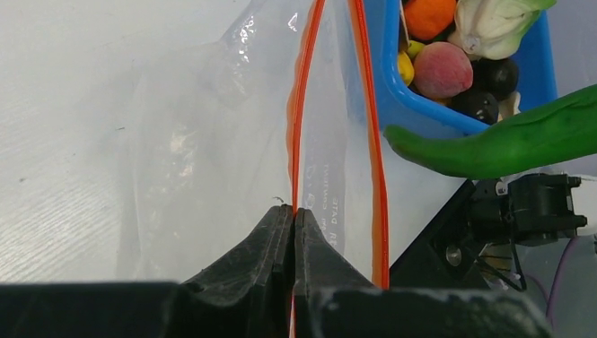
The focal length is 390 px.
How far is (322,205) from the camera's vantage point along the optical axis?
1.491 ft

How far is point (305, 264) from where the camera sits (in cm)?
9.0

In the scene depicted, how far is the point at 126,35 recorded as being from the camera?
0.40 m

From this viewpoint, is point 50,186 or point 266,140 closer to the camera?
point 50,186

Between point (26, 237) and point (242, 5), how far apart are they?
0.34 meters

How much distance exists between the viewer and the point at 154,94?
397mm

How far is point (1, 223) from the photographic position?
0.31 m

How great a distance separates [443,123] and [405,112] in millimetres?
43

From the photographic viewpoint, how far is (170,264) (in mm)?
367

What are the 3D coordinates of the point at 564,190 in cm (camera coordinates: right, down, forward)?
(30.9, 2.5, 44.3)

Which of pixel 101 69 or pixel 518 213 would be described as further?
pixel 518 213

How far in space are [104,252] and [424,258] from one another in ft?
1.27

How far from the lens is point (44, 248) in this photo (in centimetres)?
32.3

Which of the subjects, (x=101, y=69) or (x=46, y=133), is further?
(x=101, y=69)

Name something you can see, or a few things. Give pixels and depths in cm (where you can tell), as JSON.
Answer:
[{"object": "pepper", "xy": [550, 126]}, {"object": "orange-red zipper", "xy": [300, 95]}, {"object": "blue bin", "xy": [378, 57], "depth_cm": 41.2}]

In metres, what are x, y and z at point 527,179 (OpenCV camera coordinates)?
(0.279, 0.013, 0.466)

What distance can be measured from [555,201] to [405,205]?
0.18 metres

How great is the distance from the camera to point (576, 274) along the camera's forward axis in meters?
0.68
